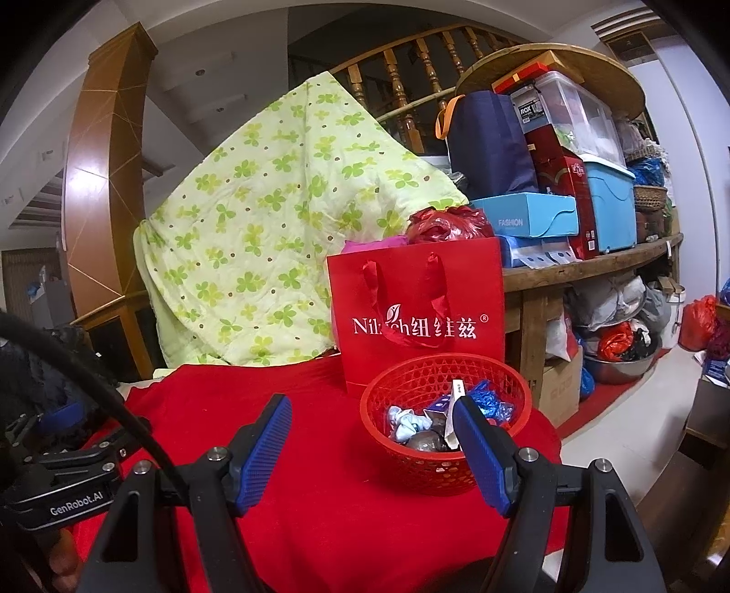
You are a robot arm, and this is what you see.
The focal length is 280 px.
**Compute the depth of the red bag at [415, 315] in camera coordinates.
[A] 51.3cm
[B] 86.4cm**
A

**So how far away from us is the wooden stair railing at [402, 87] in this picture?
[A] 208.6cm
[B] 120.3cm
[C] 40.1cm
[D] 69.4cm**
B

**Give the 3D distance separating the wooden shelf at [593, 265] and the wooden stair railing at [402, 87].
[A] 77.9cm
[B] 141.7cm**
B

